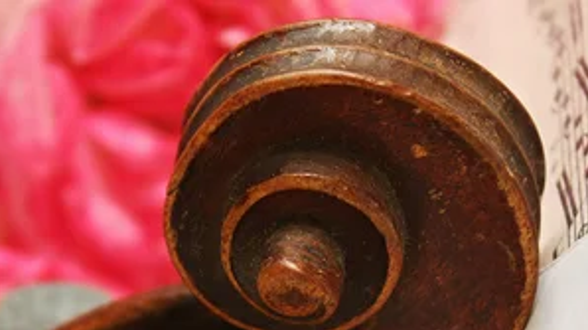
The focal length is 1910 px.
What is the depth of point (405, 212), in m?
0.22
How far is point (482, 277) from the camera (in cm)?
22.4
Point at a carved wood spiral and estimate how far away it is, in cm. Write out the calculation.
Position in the image: (340, 172)
Opposite edges: (170, 244), (517, 101)
Size in pixels = √((517 - 170)² + (244 - 101)²) = 375 px
Actual size ≈ 4.2 cm
Distance from the camera = focal length · actual size / size in pixels = 1910 · 4.2 / 375 = 21.4 cm
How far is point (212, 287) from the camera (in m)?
0.23
